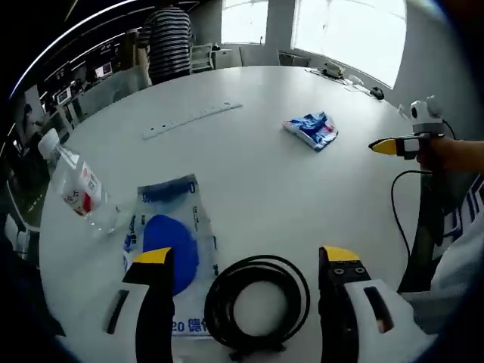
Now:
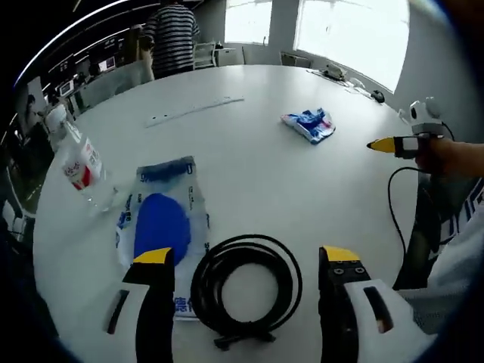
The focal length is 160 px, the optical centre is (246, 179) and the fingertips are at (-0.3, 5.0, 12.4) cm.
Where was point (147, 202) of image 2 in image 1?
[151, 224]
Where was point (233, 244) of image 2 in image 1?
[242, 265]
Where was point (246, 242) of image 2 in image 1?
[255, 261]
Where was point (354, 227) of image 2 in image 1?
[358, 234]
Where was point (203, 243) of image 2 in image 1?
[212, 265]
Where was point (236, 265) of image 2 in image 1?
[246, 283]
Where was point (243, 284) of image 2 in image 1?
[253, 301]
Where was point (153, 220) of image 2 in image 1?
[159, 243]
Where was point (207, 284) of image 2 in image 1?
[219, 306]
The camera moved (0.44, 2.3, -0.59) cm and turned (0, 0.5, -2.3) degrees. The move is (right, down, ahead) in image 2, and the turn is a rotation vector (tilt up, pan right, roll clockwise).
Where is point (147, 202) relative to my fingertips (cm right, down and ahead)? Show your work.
In image 1: (151, 224)
Lens distortion: too large to triangulate
Depth ~ 18.6 cm
Right of the camera ~ -13.5 cm
Down from the camera ~ 3.1 cm
Offset = (right, down, depth) - fingertips = (-13.5, 3.1, 18.6) - (-0.3, 5.0, 12.4) = (-13.2, -1.9, 6.2) cm
Is that point where the fingertips would close? no
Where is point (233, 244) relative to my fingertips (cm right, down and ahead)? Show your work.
In image 1: (242, 265)
Lens distortion: too large to triangulate
Depth ~ 16.7 cm
Right of the camera ~ -1.5 cm
Down from the camera ~ 7.3 cm
Offset = (right, down, depth) - fingertips = (-1.5, 7.3, 16.7) - (-0.3, 5.0, 12.4) = (-1.2, 2.3, 4.3) cm
Is that point where the fingertips would close? no
